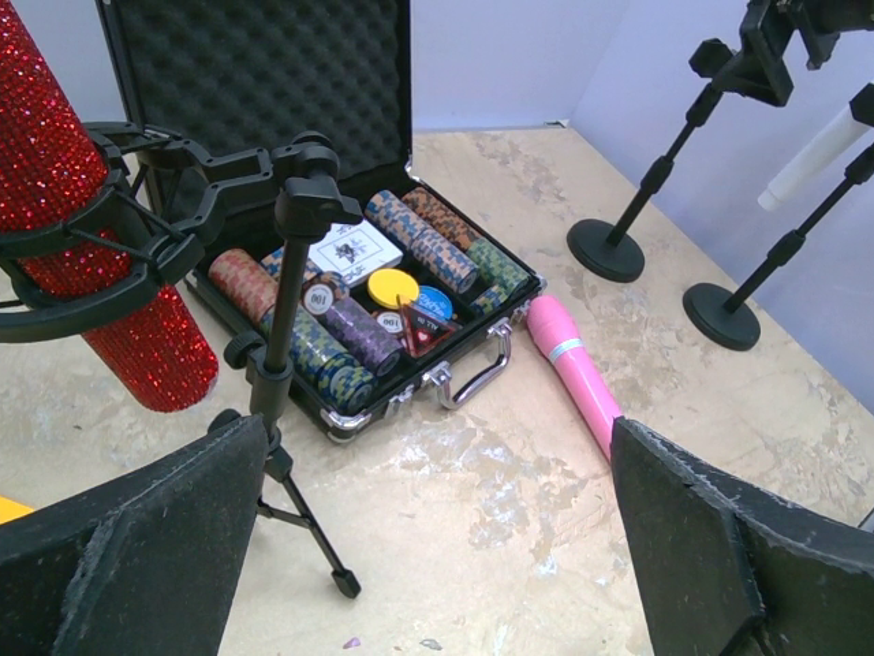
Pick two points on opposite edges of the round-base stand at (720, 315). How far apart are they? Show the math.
Actual span ~ 10.6 cm
Edges: (690, 289), (753, 345)
Apparent span = sqrt((753 - 690)**2 + (345 - 289)**2) = 84 px
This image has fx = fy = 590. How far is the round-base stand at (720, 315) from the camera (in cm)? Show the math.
Depth = focal length * actual span / apparent span = 590 * 10.6 / 84 = 74.5 cm
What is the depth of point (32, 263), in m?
0.179
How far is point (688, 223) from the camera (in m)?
0.926
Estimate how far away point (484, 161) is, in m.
0.834
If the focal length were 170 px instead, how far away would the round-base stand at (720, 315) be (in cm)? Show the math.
Depth = focal length * actual span / apparent span = 170 * 10.6 / 84 = 21.5 cm
